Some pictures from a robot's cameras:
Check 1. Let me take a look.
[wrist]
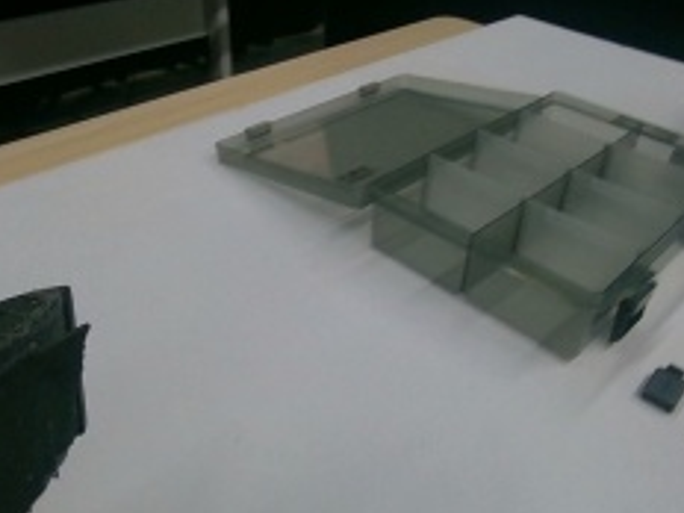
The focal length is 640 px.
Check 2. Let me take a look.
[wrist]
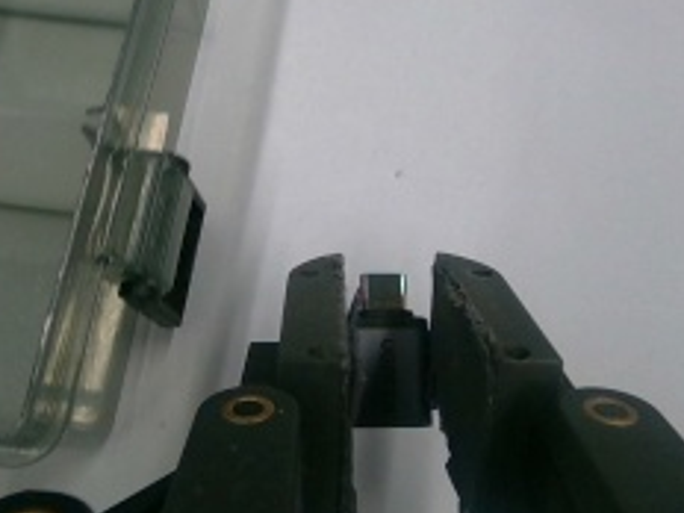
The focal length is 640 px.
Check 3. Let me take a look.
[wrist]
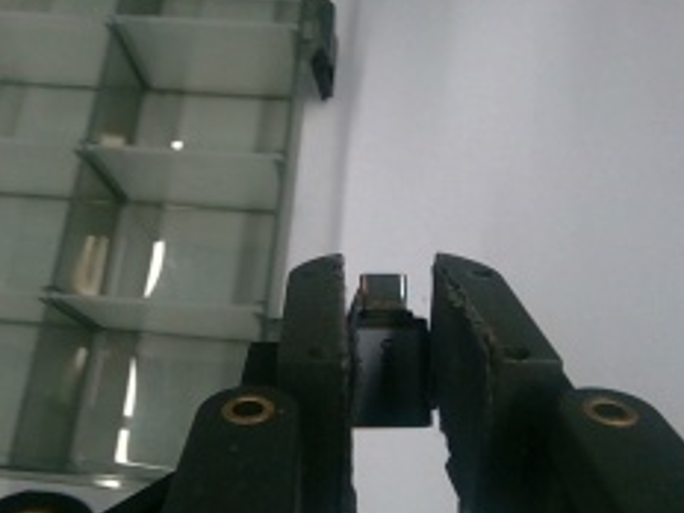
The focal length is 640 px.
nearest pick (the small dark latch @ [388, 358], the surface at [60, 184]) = small dark latch @ [388, 358]
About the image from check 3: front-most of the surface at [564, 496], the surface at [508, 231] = surface at [564, 496]
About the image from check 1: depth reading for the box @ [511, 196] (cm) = 33.7
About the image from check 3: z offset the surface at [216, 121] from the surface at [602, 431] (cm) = 18.6
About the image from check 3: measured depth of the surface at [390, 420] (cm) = 9.1
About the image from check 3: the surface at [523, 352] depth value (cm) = 6.9
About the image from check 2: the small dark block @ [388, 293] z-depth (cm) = 9.5
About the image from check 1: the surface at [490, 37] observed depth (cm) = 66.3
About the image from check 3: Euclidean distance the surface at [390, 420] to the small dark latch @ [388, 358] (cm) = 0.9
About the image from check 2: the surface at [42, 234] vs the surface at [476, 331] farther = surface at [42, 234]
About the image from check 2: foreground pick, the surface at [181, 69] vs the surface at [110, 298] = surface at [110, 298]
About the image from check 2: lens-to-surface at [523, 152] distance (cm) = 14.9
